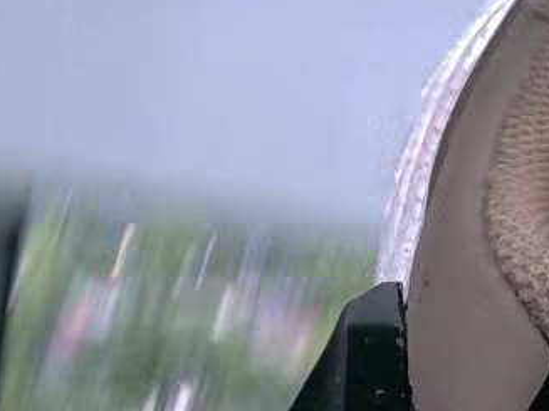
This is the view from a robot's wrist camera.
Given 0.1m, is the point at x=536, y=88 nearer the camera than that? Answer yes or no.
yes
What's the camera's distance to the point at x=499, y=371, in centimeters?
approximately 5.9cm
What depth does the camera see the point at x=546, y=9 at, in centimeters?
approximately 6.2cm
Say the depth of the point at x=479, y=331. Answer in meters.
approximately 0.060m
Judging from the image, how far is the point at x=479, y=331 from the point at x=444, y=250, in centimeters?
approximately 0.8cm
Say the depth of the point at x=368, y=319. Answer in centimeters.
approximately 7.1cm
